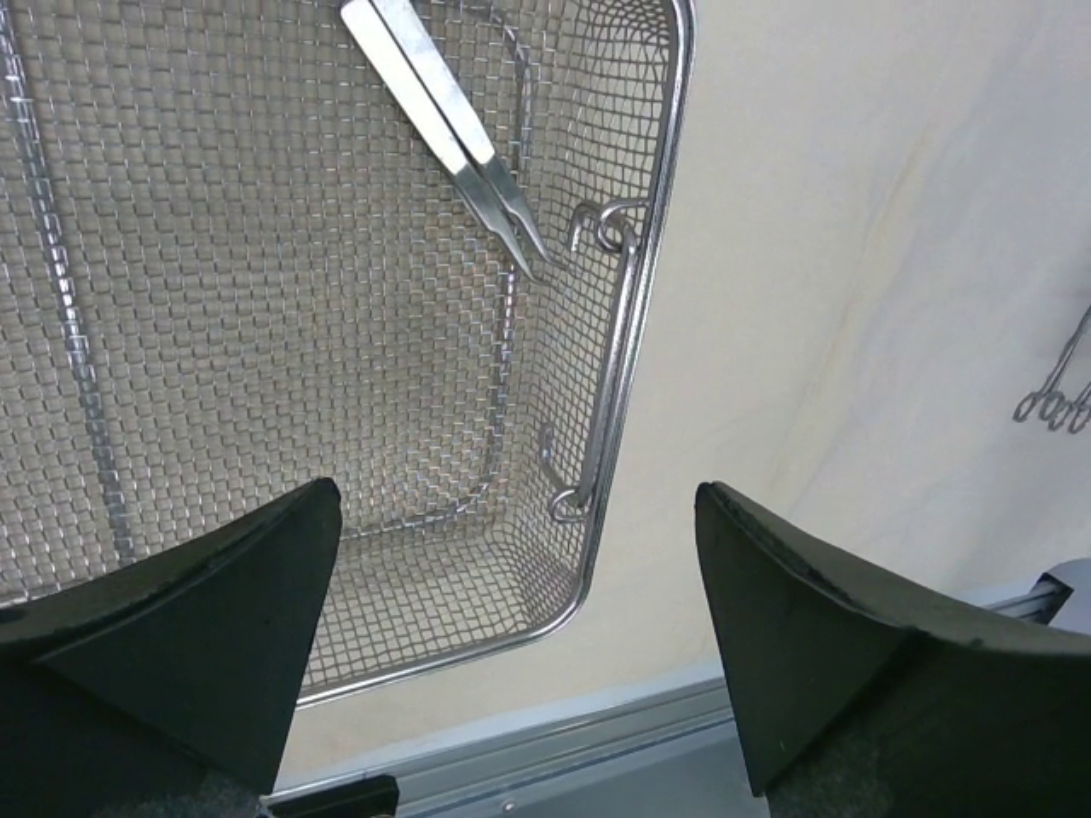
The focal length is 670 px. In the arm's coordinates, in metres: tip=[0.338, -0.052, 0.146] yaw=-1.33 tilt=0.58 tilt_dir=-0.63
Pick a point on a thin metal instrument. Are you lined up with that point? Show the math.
Thin metal instrument: pixel (411, 97)
Where the gripper would land: (377, 303)
Gap right in the picture ≈ 0.017 m
Gap up in the picture ≈ 0.071 m
Picture right, in the arm's axes = (cos(yaw), sin(yaw)) = (cos(-1.33), sin(-1.33)) = (0.238, -0.971)
Picture up, in the arm's axes = (-sin(yaw), cos(yaw)) = (0.971, 0.238)
Move = gap right × picture right + gap up × picture up = 0.017 × (0.238, -0.971) + 0.071 × (0.971, 0.238) = (0.073, 0.000) m
Goal = tip + move = (0.338, -0.052) + (0.073, 0.000) = (0.411, -0.052) m
Length of the move = √(0.073² + 0.000²) = 0.073 m
Lined up (within 0.02 m)? 0.073 ≥ 0.02, so no
